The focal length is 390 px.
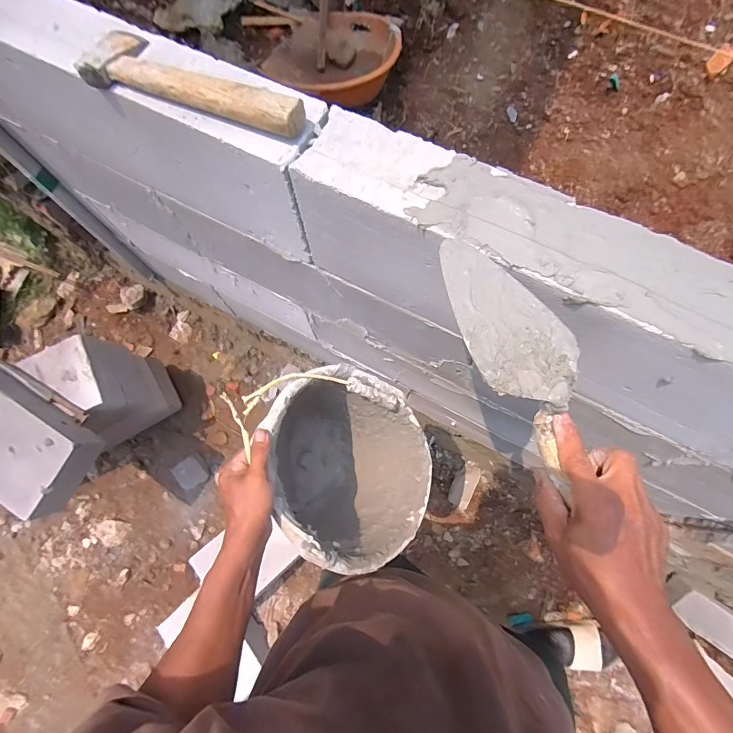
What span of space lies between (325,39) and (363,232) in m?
1.364

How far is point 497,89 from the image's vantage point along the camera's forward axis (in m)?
1.287

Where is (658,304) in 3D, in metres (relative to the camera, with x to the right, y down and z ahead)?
(0.264, -0.056, 0.351)

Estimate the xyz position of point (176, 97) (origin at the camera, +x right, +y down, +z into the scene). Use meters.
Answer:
(-0.210, -0.298, 0.429)

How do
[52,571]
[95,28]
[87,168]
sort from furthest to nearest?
[52,571], [87,168], [95,28]

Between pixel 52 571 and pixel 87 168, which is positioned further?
pixel 52 571

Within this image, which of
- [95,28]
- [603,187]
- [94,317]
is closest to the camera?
[95,28]

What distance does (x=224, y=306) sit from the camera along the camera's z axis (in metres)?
1.182

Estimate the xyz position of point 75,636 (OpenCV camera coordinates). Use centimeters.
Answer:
(-91.0, 84.4, 121.2)

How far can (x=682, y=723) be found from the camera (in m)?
0.240

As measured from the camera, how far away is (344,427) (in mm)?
717

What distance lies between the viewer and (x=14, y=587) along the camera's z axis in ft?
4.266

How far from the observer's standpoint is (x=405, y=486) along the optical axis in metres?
0.631

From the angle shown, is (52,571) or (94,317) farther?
(94,317)

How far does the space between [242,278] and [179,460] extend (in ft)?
2.724

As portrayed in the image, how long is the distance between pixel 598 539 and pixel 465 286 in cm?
21.9

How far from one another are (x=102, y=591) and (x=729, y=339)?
5.500 ft

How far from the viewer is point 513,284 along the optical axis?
0.345m

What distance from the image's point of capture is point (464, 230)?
15.01 inches

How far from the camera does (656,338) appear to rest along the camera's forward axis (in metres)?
0.358

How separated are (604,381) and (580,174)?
1.001m

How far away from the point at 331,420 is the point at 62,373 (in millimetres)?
775
